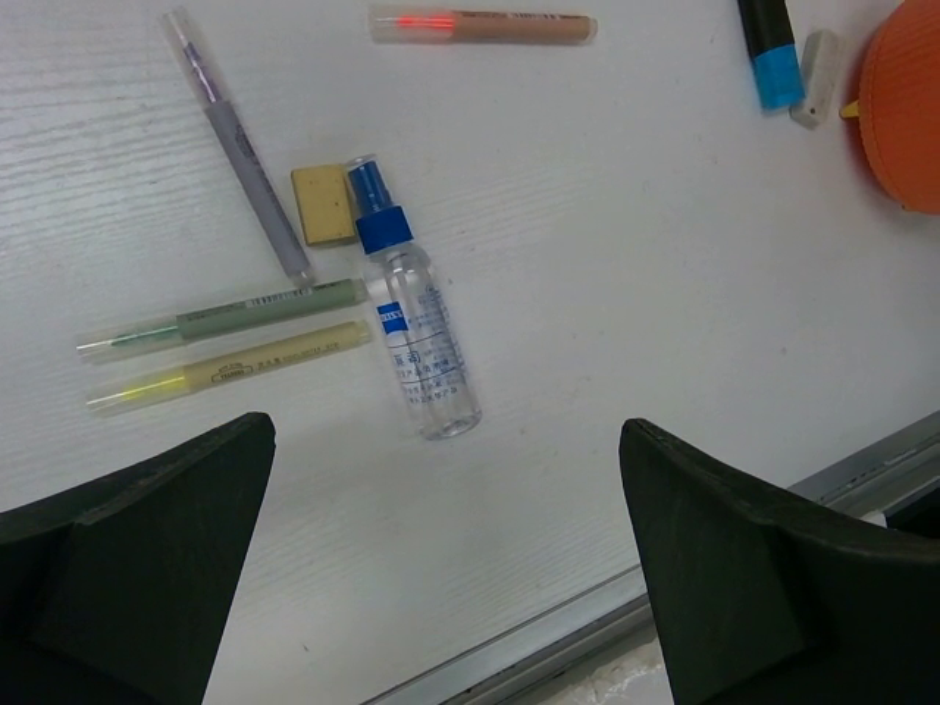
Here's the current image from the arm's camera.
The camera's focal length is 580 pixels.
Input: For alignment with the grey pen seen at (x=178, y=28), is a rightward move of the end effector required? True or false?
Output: false
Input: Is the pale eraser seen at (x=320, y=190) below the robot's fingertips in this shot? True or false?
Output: False.
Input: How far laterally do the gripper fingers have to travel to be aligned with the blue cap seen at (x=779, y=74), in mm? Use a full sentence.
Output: The left/right displacement of the blue cap seen at (x=779, y=74) relative to the tool tip is 189 millimetres right.
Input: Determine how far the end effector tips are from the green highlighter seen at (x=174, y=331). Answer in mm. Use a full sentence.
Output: The distance from the fingertips to the green highlighter seen at (x=174, y=331) is 152 millimetres.
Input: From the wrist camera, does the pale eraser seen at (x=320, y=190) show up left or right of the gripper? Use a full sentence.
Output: Relative to the end effector, the pale eraser seen at (x=320, y=190) falls on the left.
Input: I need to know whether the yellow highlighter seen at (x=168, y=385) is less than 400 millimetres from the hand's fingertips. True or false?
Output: true
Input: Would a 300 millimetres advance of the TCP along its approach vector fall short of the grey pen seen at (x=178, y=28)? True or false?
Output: false
